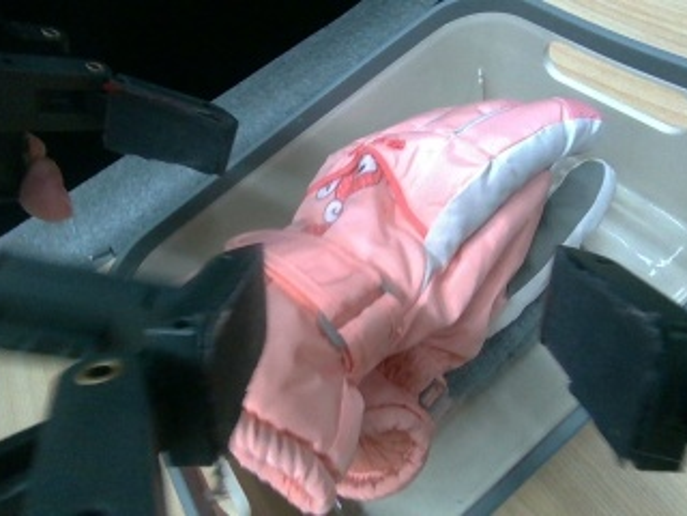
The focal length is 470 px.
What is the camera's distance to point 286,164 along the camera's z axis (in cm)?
25.9

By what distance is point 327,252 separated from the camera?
145mm

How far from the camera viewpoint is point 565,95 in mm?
254

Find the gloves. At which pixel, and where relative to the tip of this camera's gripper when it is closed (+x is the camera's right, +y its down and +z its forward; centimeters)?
(411,248), offset (0.9, -1.0, 4.1)

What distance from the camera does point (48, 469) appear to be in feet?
0.167

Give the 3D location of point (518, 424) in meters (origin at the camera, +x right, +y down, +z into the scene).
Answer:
(0.084, 0.080, 0.221)

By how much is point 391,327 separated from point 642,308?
78mm

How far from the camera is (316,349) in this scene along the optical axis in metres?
0.127

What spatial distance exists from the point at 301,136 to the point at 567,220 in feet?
0.467

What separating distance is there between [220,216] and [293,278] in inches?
5.16

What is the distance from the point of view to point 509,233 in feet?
0.568

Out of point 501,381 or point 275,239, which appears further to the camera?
point 501,381

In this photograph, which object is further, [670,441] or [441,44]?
[441,44]

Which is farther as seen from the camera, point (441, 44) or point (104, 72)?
point (441, 44)

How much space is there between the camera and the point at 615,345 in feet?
0.243

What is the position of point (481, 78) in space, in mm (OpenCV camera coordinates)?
(87, -113, 290)

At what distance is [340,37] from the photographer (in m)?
1.216

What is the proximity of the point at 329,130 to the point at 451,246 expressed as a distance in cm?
12.9
